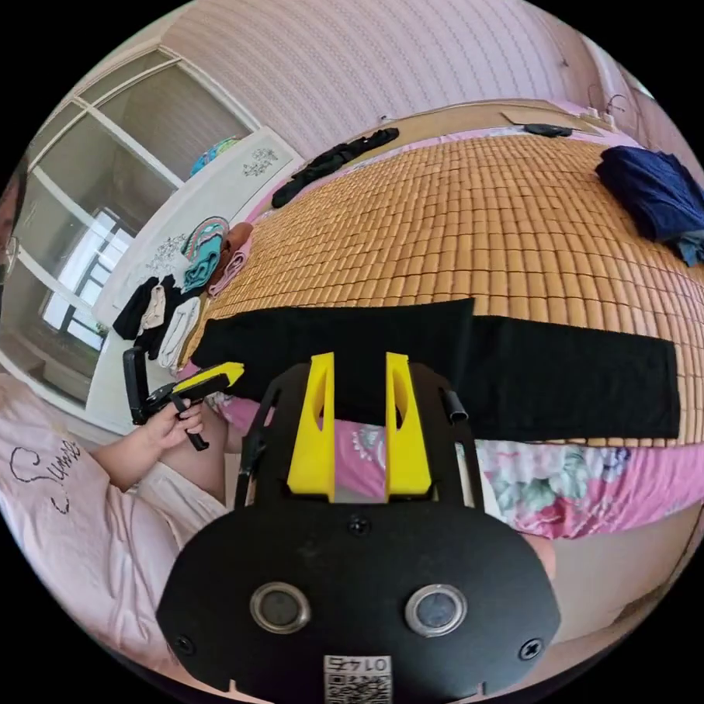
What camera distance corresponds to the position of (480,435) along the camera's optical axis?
0.178m

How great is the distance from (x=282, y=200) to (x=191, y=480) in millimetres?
1235

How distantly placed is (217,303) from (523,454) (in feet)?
3.187

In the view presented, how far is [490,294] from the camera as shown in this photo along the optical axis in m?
0.227

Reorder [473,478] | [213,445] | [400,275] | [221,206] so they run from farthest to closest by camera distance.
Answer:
[221,206] → [213,445] → [400,275] → [473,478]

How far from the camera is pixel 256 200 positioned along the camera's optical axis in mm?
1279

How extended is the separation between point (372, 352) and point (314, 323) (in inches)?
5.03

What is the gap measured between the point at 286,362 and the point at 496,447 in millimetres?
320

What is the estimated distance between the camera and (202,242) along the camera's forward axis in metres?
0.712

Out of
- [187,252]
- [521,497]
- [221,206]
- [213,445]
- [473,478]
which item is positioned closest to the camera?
[473,478]

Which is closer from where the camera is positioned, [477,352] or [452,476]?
[452,476]

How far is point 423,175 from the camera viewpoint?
432mm

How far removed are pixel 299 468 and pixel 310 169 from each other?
1.290 m

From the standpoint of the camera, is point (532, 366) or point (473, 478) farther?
point (532, 366)

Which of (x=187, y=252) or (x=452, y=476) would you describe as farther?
(x=187, y=252)

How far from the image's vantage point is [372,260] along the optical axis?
37.4 cm

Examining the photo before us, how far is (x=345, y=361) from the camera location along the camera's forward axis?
292mm

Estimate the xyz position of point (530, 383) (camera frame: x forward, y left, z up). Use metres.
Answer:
(0.166, -0.173, -0.031)

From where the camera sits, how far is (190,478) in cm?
35.5

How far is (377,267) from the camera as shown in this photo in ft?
1.170

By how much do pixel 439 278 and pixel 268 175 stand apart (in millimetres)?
1806

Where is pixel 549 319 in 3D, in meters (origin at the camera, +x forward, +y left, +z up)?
(0.176, -0.215, 0.037)

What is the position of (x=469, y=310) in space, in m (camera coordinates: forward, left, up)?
(0.229, -0.138, 0.049)
